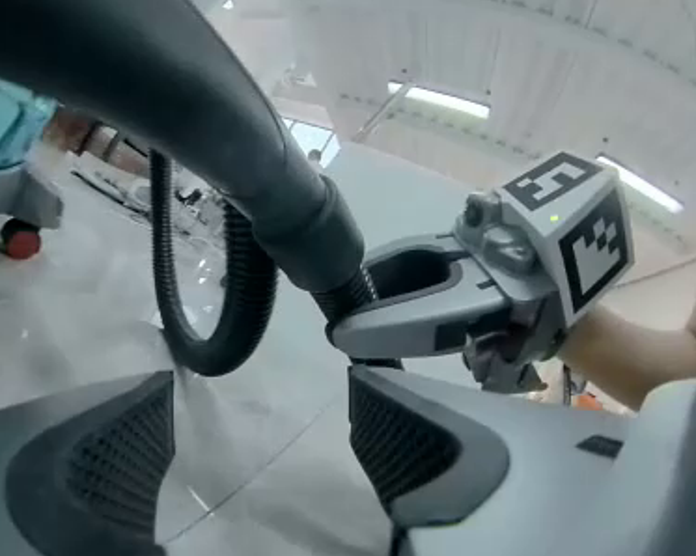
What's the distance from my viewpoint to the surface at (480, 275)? approx. 17.1 centimetres
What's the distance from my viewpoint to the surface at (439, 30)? approx. 230.3 centimetres
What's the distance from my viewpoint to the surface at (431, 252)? approx. 21.2 centimetres
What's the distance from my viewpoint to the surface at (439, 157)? approx. 457.0 centimetres
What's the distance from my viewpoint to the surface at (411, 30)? approx. 242.8 centimetres
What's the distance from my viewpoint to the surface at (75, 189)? approx. 64.0 centimetres
